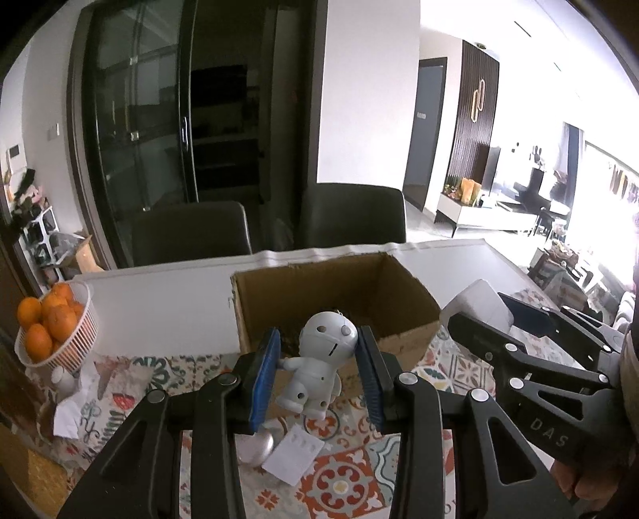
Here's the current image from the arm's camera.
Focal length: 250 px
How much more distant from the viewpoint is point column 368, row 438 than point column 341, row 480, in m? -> 0.05
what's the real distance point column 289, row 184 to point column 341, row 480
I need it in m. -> 1.58
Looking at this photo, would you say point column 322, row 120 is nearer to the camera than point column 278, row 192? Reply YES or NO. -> YES
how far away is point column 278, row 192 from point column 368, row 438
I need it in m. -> 1.54
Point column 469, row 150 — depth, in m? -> 2.20
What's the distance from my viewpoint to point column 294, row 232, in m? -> 1.75
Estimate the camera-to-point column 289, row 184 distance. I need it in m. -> 1.55
